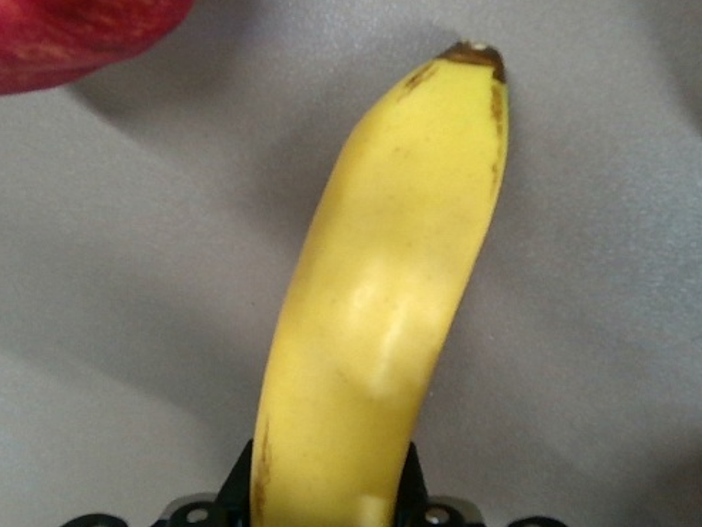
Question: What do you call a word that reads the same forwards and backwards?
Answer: A palindrome

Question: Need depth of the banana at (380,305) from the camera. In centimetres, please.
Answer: 10.6

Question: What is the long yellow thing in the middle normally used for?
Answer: Eating, as a fruit

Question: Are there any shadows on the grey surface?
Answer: Yes, soft dark shadows

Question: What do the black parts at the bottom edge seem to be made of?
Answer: They look like hard plastic or metal.

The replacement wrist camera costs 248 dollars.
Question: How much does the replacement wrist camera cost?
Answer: 248 dollars

